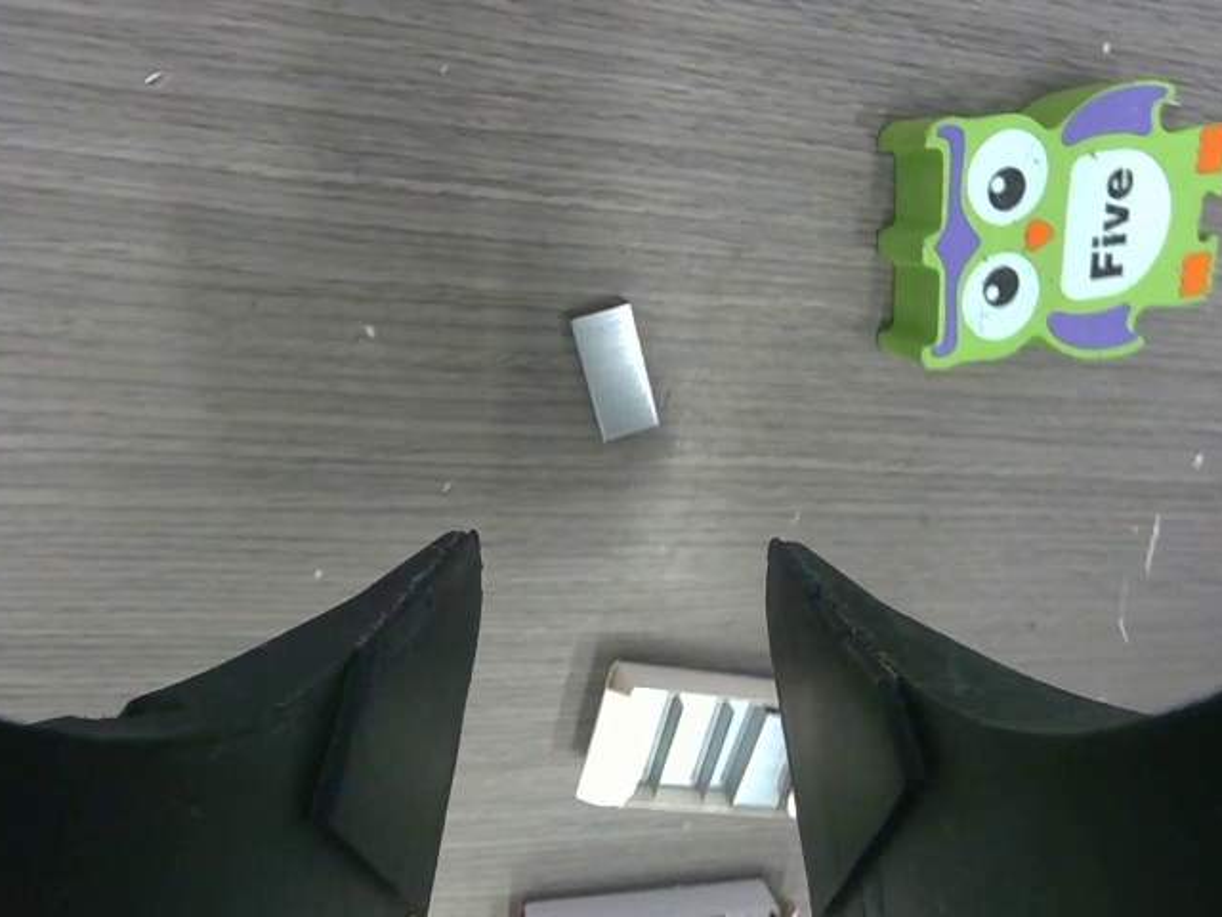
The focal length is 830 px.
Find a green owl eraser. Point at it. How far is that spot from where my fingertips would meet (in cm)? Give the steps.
Where the fingertips would meet: pixel (619, 563), depth ≈ 14.9 cm
Green owl eraser: pixel (1047, 239), depth ≈ 16.8 cm
Ahead = object depth - fingertip depth = 16.8 - 14.9 = 1.9 cm
Right of the fingertips ≈ 8.7 cm
Down from the fingertips ≈ -6.4 cm
Total distance = √(ahead² + right² + down²) = √(1.9² + 8.7² + (-6.4)²) = 11.0 cm
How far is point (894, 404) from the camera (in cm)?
19.1
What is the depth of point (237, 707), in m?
0.074
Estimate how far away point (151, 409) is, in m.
0.156
